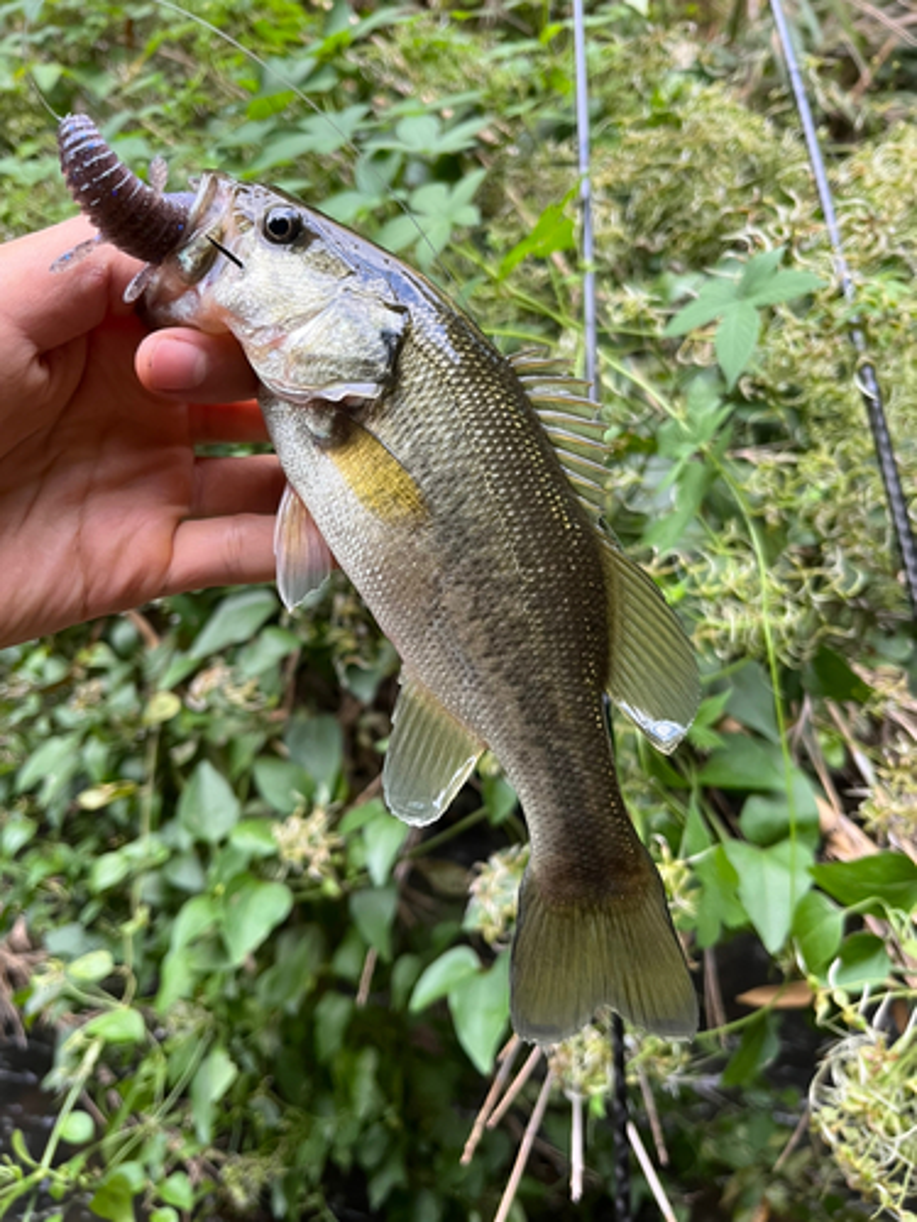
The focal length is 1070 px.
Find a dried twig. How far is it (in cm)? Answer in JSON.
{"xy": [492, 1098], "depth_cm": 42.3}
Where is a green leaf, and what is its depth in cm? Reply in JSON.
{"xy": [482, 1013], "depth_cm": 41.3}
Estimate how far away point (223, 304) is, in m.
0.33
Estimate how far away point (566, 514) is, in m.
0.33
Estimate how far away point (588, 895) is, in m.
0.34
